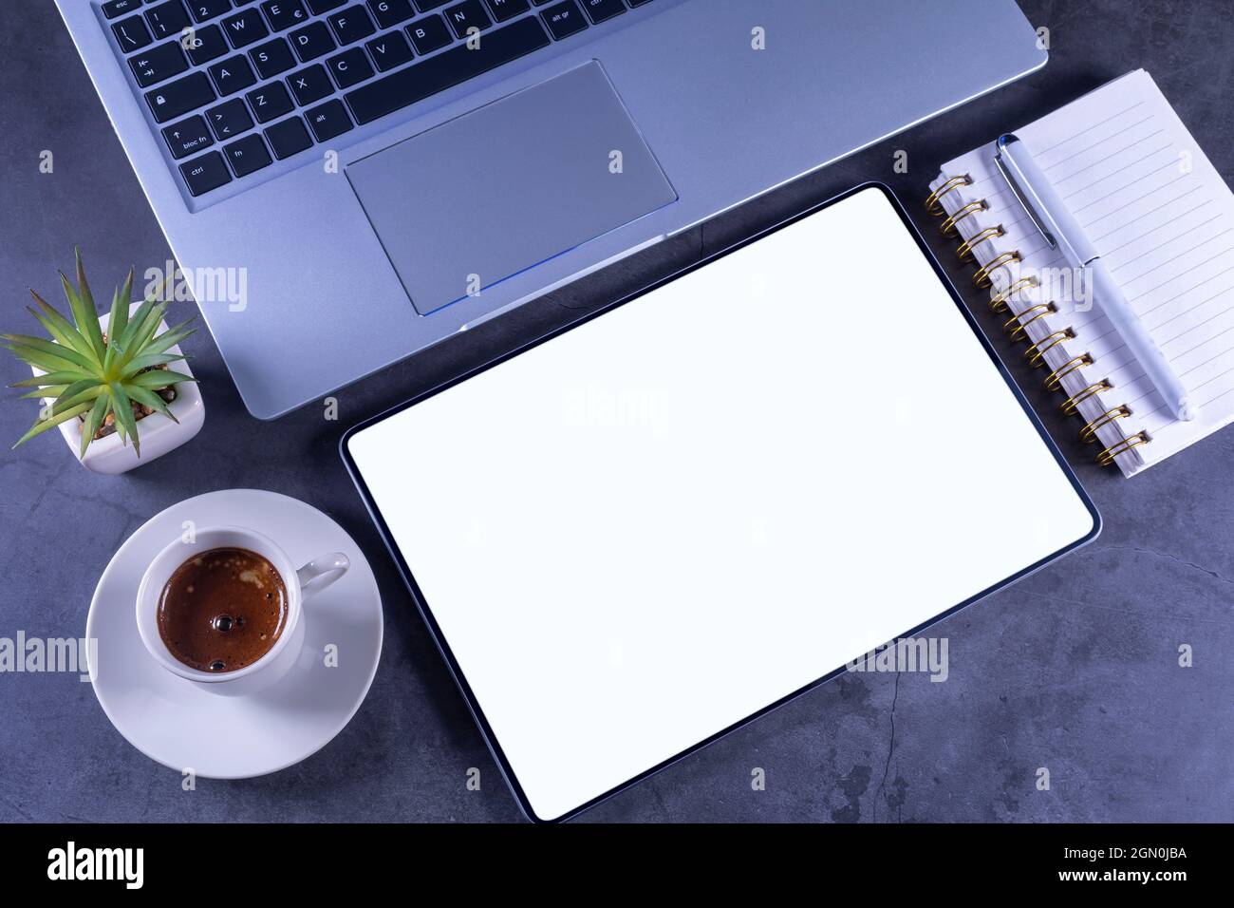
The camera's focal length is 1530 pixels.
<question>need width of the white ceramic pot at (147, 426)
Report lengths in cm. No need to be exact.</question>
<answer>approximately 6cm</answer>
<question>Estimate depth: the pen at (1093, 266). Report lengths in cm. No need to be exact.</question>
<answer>approximately 63cm</answer>
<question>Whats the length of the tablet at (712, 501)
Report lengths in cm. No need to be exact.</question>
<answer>approximately 25cm</answer>
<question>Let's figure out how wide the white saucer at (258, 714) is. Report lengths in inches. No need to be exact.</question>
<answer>approximately 5in</answer>
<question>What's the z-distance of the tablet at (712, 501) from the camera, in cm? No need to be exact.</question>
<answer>approximately 62cm</answer>
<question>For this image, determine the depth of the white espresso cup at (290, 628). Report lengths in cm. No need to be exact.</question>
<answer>approximately 58cm</answer>
